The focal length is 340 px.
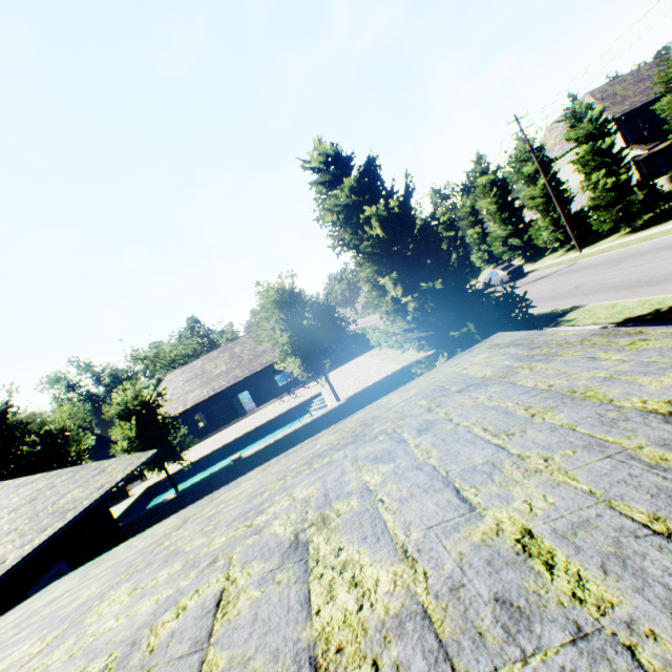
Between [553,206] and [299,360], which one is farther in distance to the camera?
[553,206]

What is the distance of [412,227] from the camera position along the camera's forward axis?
1145 cm

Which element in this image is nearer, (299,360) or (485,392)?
(485,392)

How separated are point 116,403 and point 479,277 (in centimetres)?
4176

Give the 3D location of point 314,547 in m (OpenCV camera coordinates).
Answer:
(-0.09, 0.92, 1.46)

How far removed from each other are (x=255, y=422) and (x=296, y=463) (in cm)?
2562

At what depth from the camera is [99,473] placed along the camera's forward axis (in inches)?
354

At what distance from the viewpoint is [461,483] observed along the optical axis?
162cm

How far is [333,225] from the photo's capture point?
1220 centimetres

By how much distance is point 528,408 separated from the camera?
88.9 inches

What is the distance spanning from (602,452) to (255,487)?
2894 millimetres

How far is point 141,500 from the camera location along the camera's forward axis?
23.3 metres

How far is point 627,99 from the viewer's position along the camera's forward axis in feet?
98.1

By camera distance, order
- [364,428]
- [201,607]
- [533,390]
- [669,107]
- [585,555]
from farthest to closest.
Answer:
[669,107] > [364,428] > [533,390] > [201,607] > [585,555]

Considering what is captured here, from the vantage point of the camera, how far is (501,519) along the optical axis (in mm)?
1300

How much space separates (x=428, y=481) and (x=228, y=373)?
3673 cm

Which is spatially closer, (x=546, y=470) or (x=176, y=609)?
(x=176, y=609)

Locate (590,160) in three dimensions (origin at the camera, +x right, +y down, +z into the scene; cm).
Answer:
(1826, -1261, 2409)

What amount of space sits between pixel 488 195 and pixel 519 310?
2922 centimetres

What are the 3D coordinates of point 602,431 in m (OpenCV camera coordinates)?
(1.36, 0.49, 1.72)

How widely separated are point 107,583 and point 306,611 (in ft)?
7.97

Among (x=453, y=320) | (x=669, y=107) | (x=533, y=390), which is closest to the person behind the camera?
(x=533, y=390)

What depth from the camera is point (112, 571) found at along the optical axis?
3.02 meters
